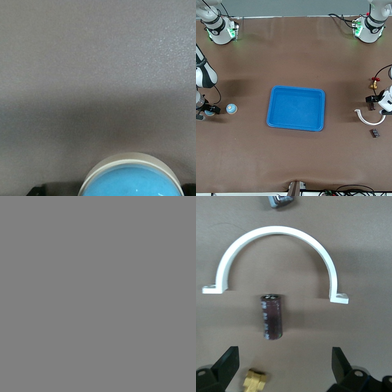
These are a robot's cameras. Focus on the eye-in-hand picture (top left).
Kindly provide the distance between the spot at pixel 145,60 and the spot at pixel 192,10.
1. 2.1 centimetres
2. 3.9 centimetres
2.
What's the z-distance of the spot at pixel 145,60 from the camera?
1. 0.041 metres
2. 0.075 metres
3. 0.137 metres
3.
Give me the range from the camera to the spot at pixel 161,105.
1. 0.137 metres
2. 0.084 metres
1.
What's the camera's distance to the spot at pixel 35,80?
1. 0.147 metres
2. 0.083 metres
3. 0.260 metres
1.
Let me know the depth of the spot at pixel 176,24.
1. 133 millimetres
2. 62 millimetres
1.
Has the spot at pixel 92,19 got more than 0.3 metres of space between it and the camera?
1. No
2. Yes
1.
